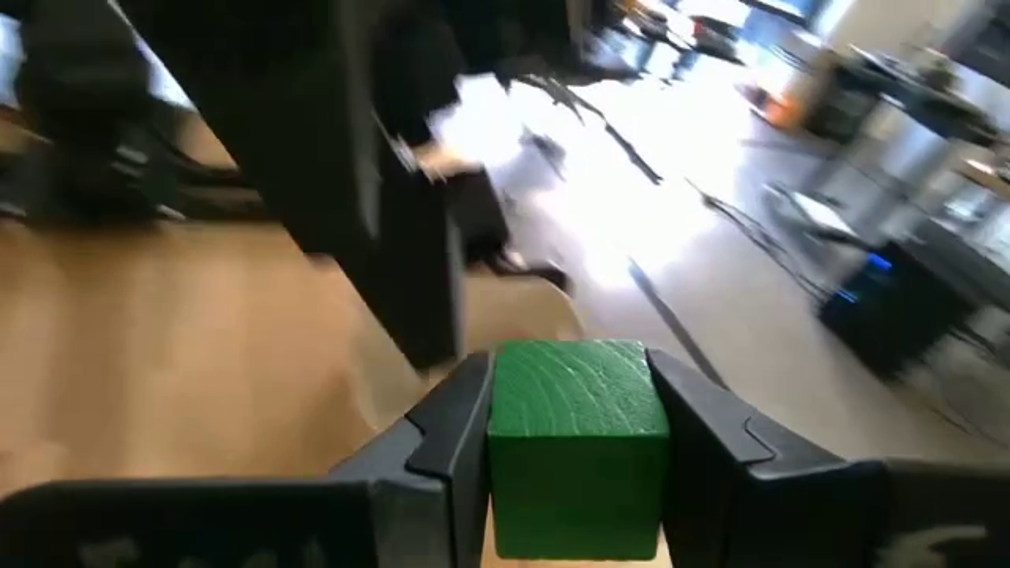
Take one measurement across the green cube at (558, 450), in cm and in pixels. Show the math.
Physical size ≈ 2.9 cm
Opposite edges: (488, 450), (669, 450)
Size in pixels = 669 - 488 = 181 px
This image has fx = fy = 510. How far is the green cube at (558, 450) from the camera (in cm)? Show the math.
Depth = focal length * physical size / size in pixels = 510 * 2.9 / 181 = 8.2 cm
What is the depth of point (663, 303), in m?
2.246
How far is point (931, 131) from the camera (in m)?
2.687
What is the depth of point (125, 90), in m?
0.403
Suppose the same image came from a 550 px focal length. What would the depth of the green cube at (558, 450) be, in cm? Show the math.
Depth = focal length * physical size / size in pixels = 550 * 2.9 / 181 = 8.8 cm
